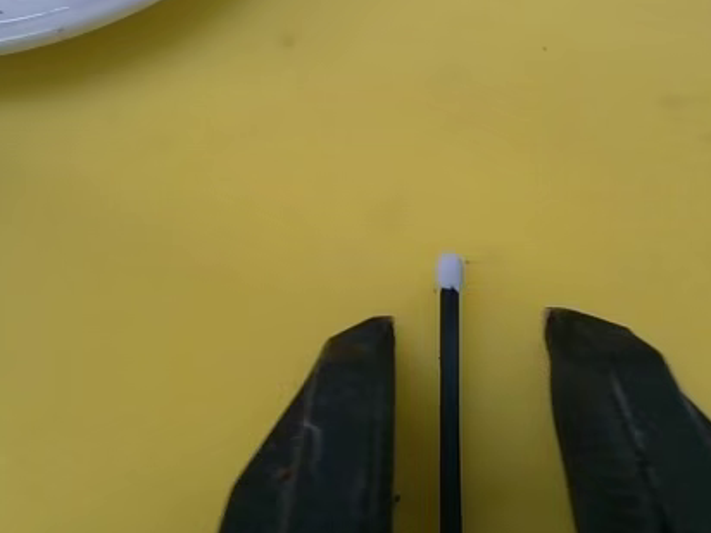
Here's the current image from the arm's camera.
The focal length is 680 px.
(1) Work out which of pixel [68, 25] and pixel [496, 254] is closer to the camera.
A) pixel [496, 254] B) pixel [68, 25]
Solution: A) pixel [496, 254]
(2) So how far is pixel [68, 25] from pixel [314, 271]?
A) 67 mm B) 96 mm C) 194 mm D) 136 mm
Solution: A) 67 mm
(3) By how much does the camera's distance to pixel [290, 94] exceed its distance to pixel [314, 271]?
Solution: 22 mm
